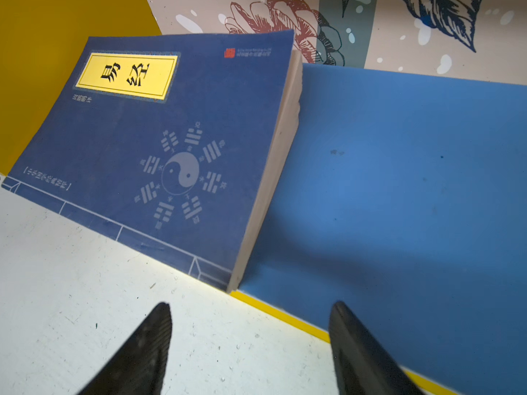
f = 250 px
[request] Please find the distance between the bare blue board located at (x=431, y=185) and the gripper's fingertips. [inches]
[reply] The bare blue board located at (x=431, y=185) is located 5.5 inches from the end effector's fingertips.
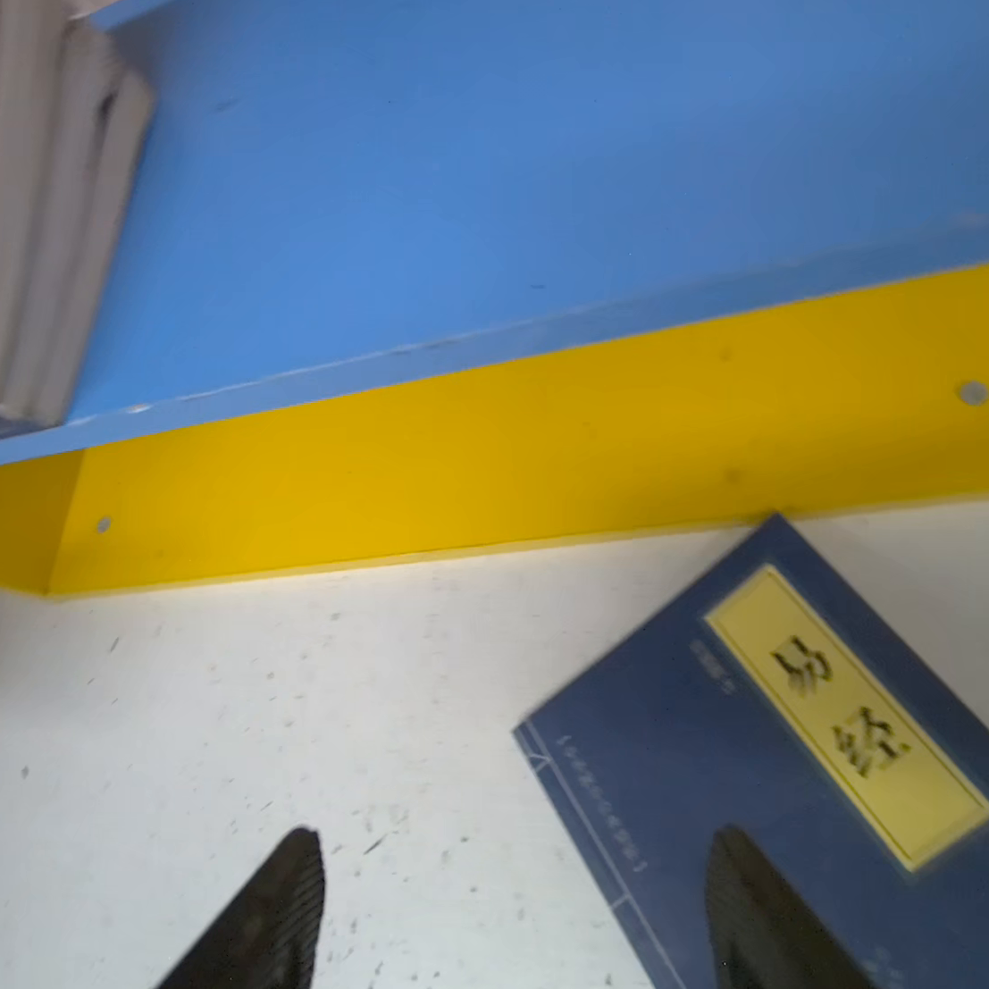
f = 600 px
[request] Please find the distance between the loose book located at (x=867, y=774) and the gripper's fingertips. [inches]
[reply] The loose book located at (x=867, y=774) is located 5.9 inches from the end effector's fingertips.
